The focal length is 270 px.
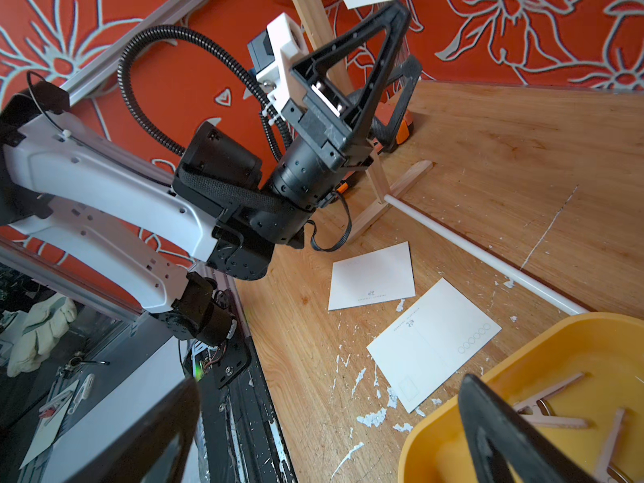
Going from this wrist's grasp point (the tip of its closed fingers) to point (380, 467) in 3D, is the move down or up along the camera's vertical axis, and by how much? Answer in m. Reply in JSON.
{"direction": "down", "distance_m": 0.181}

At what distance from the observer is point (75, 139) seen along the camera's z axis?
0.255m

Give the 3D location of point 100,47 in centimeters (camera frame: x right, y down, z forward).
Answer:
(-42.1, -34.5, 52.1)

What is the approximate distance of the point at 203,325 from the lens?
0.481 metres

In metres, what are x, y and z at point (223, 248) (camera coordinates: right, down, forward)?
(-0.105, 0.006, 0.295)

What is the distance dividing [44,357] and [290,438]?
710 millimetres

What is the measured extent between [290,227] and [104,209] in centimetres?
18.7

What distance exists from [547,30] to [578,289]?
18.01 inches

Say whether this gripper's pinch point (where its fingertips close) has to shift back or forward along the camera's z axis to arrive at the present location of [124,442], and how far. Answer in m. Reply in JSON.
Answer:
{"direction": "back", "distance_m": 0.027}

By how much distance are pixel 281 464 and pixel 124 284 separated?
308mm

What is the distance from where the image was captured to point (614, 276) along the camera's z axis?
0.287 meters

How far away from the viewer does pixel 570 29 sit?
17.37 inches

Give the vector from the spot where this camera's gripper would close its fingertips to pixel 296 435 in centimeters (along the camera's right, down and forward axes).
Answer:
(-3.7, 18.9, 26.7)

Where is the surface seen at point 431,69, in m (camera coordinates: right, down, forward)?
(0.307, -0.451, 0.737)

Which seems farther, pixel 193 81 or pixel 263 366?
pixel 193 81

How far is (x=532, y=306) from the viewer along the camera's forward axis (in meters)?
0.310

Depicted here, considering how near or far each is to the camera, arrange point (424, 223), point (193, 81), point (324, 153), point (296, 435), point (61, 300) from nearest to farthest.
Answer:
point (324, 153) → point (296, 435) → point (424, 223) → point (193, 81) → point (61, 300)

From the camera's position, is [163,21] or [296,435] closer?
[296,435]

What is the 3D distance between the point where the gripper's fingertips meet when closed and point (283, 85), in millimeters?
229

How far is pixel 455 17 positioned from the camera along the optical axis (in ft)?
1.941

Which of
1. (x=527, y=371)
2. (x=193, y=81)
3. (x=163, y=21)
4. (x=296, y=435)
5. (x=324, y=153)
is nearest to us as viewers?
(x=324, y=153)

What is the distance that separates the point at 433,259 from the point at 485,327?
4.57 inches

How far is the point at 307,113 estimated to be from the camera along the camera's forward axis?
0.744 ft

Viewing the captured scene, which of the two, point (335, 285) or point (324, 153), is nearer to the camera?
point (324, 153)

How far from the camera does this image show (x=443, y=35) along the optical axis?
2.106 ft

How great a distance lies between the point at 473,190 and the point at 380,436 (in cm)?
36.9

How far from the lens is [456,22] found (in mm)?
598
